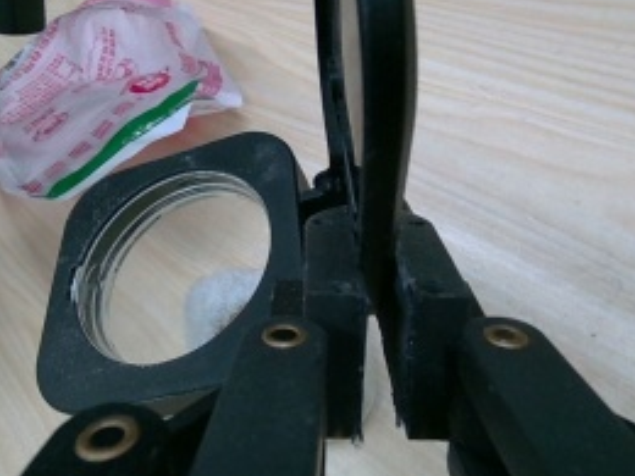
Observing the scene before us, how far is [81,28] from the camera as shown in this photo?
0.280 meters

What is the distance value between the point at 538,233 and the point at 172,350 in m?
0.153

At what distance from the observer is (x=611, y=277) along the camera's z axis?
18.3cm

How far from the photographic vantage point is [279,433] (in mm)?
54

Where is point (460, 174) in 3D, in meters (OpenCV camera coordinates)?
(0.060, -0.027, 0.222)

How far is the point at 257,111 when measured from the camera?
27.9 cm

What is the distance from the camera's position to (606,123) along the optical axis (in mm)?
213

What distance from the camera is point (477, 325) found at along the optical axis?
0.072 metres

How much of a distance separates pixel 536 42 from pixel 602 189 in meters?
0.086

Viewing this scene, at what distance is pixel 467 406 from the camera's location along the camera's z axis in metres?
0.071

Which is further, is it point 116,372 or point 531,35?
point 531,35

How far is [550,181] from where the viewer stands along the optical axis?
208 mm

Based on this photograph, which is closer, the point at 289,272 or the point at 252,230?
the point at 289,272

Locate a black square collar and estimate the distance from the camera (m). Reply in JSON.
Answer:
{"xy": [76, 340], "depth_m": 0.120}

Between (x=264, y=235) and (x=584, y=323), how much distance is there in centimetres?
13.1

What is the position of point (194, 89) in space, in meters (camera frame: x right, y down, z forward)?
(-0.052, -0.063, 0.223)

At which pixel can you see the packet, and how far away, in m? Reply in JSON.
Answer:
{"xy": [96, 84], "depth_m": 0.262}

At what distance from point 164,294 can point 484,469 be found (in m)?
0.192

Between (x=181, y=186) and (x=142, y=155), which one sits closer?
(x=181, y=186)
